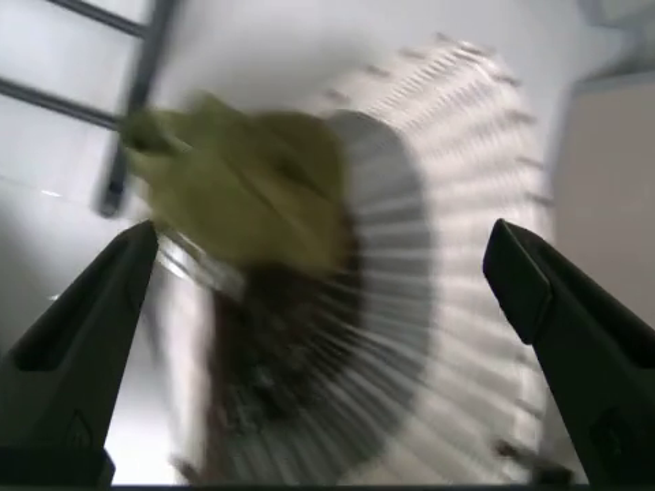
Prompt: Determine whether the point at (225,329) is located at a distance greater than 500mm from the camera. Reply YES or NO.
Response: NO

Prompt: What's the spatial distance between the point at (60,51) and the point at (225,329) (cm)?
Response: 57.3cm

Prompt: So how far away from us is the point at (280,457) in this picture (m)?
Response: 0.574m

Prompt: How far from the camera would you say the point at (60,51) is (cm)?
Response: 60.0cm

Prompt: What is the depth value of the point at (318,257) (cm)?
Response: 25.8cm

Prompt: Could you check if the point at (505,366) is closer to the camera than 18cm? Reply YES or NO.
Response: NO

